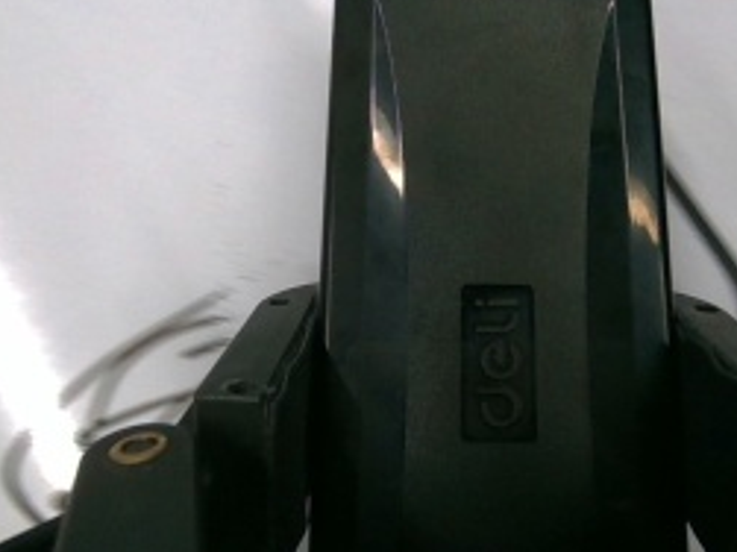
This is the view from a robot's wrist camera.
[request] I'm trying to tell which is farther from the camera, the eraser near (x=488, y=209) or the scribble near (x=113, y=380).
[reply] the scribble
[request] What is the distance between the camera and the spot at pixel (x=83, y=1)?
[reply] 128 millimeters
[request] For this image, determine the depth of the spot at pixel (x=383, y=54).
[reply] 85 millimeters
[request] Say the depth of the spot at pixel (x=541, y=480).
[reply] 72 millimeters
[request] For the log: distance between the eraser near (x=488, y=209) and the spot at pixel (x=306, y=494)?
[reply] 41 millimeters
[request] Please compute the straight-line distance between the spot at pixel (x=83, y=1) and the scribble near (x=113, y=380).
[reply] 74 millimeters
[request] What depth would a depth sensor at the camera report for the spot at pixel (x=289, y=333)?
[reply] 78 millimeters
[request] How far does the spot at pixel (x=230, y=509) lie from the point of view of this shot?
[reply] 65 millimeters
